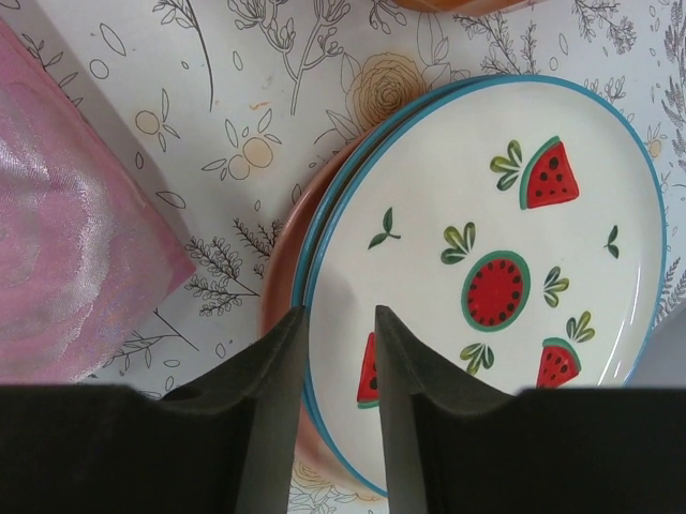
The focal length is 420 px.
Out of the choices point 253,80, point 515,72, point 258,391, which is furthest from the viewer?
point 515,72

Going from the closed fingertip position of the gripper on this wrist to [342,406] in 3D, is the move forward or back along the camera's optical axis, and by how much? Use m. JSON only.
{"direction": "forward", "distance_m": 0.032}

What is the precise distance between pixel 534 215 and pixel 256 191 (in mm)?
132

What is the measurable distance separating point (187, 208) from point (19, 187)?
5.7 cm

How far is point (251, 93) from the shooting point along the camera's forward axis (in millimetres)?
167

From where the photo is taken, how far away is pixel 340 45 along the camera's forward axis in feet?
0.58

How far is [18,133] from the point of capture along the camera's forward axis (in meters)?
0.11

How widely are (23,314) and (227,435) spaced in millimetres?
126

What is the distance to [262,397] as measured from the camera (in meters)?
0.07

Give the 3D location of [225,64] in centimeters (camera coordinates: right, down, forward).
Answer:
(-4.5, -7.6, 16.1)

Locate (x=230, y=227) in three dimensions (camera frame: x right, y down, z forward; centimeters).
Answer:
(-4.7, -1.4, 17.6)

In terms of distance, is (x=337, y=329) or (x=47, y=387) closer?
(x=47, y=387)

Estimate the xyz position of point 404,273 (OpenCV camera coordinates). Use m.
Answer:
(0.027, 0.005, 0.184)

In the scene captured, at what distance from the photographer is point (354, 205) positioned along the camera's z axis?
0.16m

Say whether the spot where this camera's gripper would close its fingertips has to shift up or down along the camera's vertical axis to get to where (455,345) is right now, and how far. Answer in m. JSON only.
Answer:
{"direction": "down", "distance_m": 0.022}

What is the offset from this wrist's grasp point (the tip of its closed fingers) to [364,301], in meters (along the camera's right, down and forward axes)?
(0.010, -0.002, 0.028)

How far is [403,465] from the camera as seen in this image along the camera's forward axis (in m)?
0.07

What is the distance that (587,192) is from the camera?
0.690 ft

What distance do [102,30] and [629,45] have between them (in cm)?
26.6

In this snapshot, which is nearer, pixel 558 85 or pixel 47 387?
pixel 47 387

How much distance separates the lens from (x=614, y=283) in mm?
232

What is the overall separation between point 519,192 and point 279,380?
0.515ft

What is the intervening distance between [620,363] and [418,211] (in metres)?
0.17

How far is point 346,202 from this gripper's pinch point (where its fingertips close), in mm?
42

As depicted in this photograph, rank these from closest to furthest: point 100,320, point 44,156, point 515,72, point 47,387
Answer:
1. point 47,387
2. point 44,156
3. point 100,320
4. point 515,72

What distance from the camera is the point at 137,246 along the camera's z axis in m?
0.14
